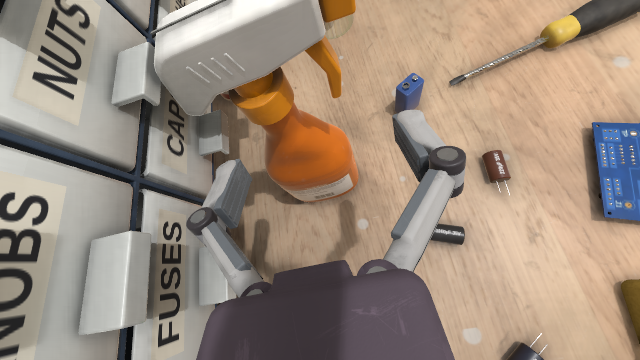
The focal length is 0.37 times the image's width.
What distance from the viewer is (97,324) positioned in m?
0.078

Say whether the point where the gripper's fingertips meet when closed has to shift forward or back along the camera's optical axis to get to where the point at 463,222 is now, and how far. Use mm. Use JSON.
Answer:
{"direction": "forward", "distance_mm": 128}

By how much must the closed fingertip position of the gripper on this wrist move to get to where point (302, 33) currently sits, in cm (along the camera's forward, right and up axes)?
(-2.7, -0.5, 4.6)

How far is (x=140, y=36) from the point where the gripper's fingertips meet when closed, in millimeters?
115

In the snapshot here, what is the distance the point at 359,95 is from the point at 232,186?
0.257 metres

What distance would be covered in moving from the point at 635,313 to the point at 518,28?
1.017ft

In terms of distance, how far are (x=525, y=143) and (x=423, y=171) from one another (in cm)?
24.6

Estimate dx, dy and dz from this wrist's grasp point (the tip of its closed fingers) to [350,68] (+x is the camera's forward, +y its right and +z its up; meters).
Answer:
(0.218, 0.044, 0.140)

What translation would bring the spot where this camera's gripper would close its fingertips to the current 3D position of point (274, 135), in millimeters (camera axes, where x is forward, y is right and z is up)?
(41, -29, 17)

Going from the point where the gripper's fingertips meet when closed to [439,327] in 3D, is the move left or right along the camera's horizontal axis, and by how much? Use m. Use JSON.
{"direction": "right", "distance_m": 0.024}

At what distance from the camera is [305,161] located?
0.201 m

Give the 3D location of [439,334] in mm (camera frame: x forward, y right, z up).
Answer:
(46, 22, -28)

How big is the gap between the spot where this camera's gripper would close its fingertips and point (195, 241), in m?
0.083

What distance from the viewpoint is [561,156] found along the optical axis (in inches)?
10.01

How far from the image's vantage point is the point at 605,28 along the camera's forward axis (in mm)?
283

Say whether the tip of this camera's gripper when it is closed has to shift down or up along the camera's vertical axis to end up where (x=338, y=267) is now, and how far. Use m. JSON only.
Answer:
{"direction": "down", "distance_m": 0.035}

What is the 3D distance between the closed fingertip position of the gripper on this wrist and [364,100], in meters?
0.225

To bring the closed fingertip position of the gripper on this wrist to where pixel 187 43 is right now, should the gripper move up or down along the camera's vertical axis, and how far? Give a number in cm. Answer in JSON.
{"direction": "up", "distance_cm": 4.0}

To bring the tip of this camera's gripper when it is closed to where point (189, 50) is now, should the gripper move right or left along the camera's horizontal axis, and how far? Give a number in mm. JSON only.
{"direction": "left", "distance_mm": 50}

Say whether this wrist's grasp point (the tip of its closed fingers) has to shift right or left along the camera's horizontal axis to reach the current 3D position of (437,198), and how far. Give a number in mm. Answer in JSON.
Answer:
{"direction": "right", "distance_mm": 39}
